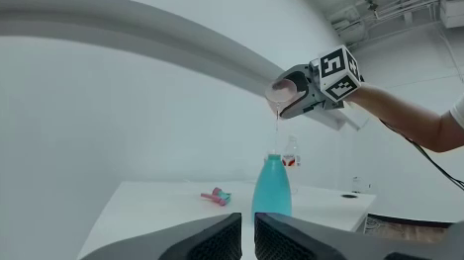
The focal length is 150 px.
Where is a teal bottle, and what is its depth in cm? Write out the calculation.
Pixel: (271, 197)
Endpoints: (255, 188), (289, 188)
Size in the image = 289 - 255 = 34 px
Actual size ~ 5.9 cm
Depth = focal length * actual size / size in the image = 150 * 5.9 / 34 = 26.0 cm
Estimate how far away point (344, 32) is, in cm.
180.2
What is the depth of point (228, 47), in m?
0.73
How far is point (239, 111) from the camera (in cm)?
86.9
